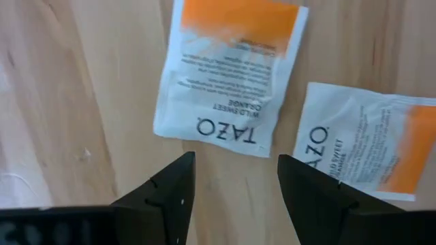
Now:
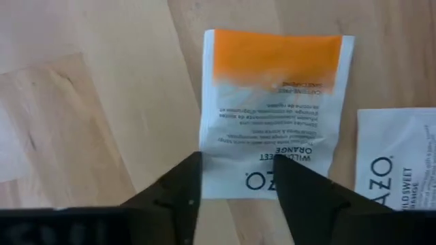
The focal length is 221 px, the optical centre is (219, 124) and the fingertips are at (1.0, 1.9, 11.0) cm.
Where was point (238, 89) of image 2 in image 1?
[201, 38]
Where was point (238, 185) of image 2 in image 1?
[189, 128]
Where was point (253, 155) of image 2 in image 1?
[207, 103]
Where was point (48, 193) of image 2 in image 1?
[22, 111]
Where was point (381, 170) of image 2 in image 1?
[318, 138]
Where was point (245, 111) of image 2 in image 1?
[204, 59]
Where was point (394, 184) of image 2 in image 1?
[326, 152]
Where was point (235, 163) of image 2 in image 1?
[190, 107]
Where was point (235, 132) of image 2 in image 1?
[193, 77]
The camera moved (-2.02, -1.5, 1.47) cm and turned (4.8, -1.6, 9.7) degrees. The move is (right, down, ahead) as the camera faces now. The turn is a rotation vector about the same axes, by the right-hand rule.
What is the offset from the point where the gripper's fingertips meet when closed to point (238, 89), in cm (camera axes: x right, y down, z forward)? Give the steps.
Same point in image 1: (201, 38)
Lens distortion: small
Without the rotation = (201, 38) rotated by (-4.8, 1.6, -9.7) degrees = (195, 62)
Disparity in x = 195 - 238 = -43 px
Pixels from centre = 195 - 219 = -24 px
Depth = (focal length × move right - pixels from centre × move ahead) / disparity = (221 × (-2.02) - (-24) × 1.47) / (-43) = (-446.42 - (-35.28)) / (-43) = -411.14 / (-43) = 9.6 cm
Right of the camera = (x - centre x) × depth / focal length = (238 - 219) × 9.6 / 221 = 0.8 cm
Down from the camera = (y - centre y) × depth / focal length = (89 - 124) × 9.6 / 221 = -1.5 cm
From the fingertips = (right, down, depth) - fingertips = (0.8, -1.5, 9.6) - (1.0, 1.9, 11.0) = (-0.2, -3.4, -1.4) cm
Between the fingers? no
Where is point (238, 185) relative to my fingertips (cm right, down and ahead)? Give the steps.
Same point in image 1: (189, 128)
Lens distortion: small
Without the rotation = (189, 128) rotated by (-4.8, 1.6, -9.7) degrees = (198, 151)
Disparity in x = 198 - 238 = -40 px
Pixels from centre = 198 - 219 = -21 px
Depth = (focal length × move right - pixels from centre × move ahead) / disparity = (221 × (-2.02) - (-21) × 1.47) / (-40) = (-446.42 - (-30.87)) / (-40) = -415.55 / (-40) = 10.4 cm
Right of the camera = (x - centre x) × depth / focal length = (238 - 219) × 10.4 / 221 = 0.9 cm
Down from the camera = (y - centre y) × depth / focal length = (185 - 124) × 10.4 / 221 = 2.9 cm
From the fingertips = (right, down, depth) - fingertips = (0.9, 2.9, 10.4) - (1.0, 1.9, 11.0) = (-0.1, 1.0, -0.6) cm
Between the fingers? yes
